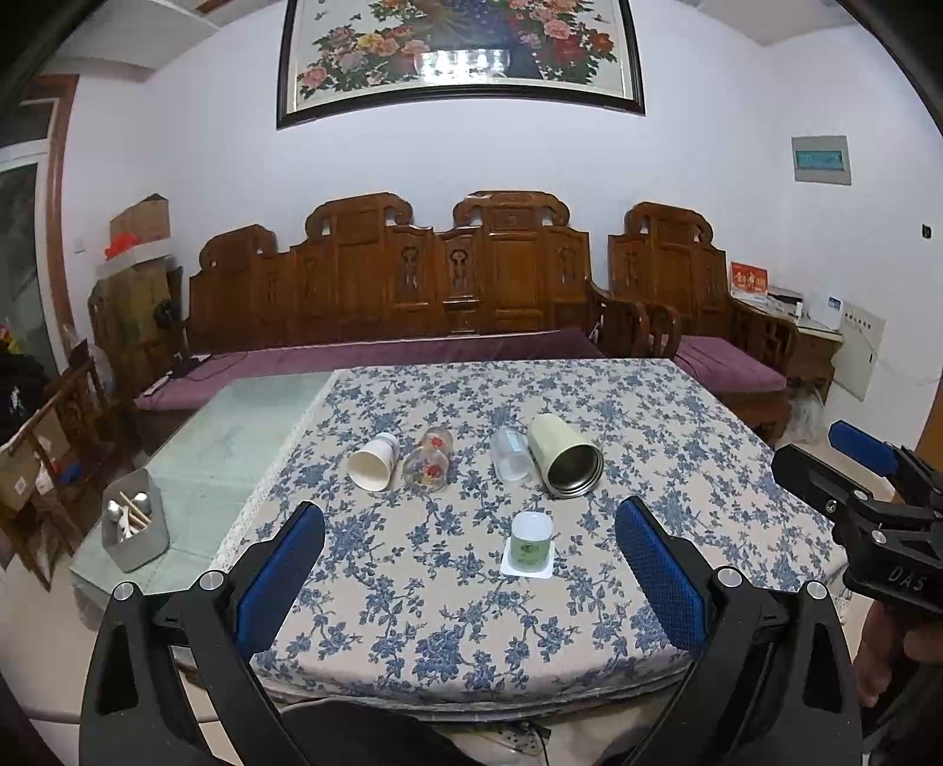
For someone standing across from the camera and looking straight back at it, is the green cup at 532,535 to the right or left of the paper cup at 372,463?
left
In the picture, if the green cup at 532,535 slid a little to the left, would the sideways gap between the green cup at 532,535 and the paper cup at 372,463 widen?
no
